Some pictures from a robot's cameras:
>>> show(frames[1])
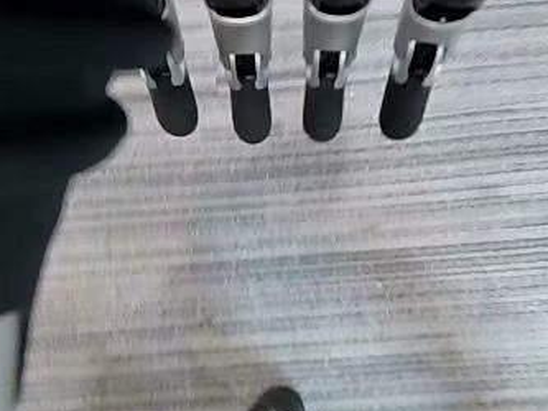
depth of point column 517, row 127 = 56.1cm
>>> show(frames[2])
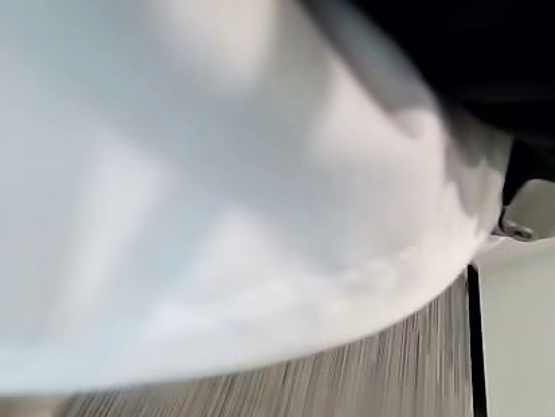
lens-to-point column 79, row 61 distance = 6.8cm
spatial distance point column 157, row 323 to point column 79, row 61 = 4.7cm
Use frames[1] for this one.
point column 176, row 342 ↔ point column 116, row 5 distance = 51.9cm
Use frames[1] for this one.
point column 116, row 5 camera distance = 6.2cm
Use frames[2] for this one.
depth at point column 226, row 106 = 6.9cm
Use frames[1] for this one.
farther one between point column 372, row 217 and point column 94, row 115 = point column 372, row 217
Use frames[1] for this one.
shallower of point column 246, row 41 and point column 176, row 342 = point column 246, row 41
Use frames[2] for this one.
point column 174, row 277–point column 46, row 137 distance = 3.1cm
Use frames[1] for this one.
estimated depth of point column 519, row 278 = 54.3cm
